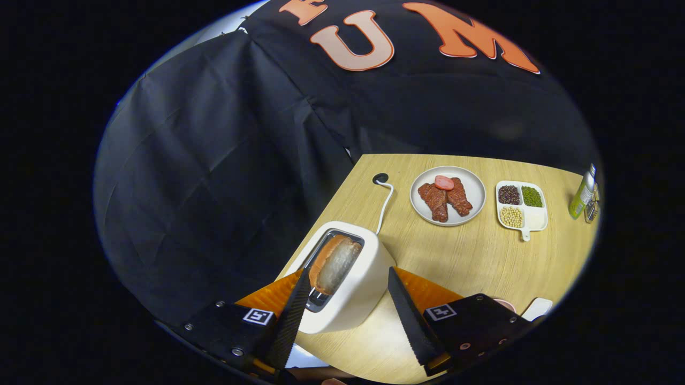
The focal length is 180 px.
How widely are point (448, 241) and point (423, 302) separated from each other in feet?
1.053

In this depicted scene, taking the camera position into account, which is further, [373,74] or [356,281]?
[373,74]

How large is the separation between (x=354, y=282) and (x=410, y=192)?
12.74 inches

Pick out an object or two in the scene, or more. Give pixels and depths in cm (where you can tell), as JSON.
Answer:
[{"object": "white toaster", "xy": [355, 283], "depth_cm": 20.7}, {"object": "round plate", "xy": [470, 206], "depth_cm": 34.6}, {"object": "wooden table", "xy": [470, 256], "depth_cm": 28.7}, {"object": "green bottle", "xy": [582, 194]}]

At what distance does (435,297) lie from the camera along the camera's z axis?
8.2cm

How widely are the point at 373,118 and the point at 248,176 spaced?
25.56 inches

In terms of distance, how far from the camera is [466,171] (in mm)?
406

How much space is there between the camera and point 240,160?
2.163ft

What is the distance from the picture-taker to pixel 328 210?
0.602 metres

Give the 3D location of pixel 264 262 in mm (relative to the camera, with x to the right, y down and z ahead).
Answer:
(-440, 382, 795)

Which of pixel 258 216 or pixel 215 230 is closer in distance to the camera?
pixel 215 230

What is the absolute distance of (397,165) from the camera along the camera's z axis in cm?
60.2

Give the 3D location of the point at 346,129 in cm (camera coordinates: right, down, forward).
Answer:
(-0.9, -42.0, 85.6)

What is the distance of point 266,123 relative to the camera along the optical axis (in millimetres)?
729

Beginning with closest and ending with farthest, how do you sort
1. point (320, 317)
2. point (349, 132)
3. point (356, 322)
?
point (320, 317)
point (356, 322)
point (349, 132)

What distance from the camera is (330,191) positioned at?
103.7 centimetres

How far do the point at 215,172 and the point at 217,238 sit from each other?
1.101ft

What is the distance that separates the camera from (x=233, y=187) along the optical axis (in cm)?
65.6
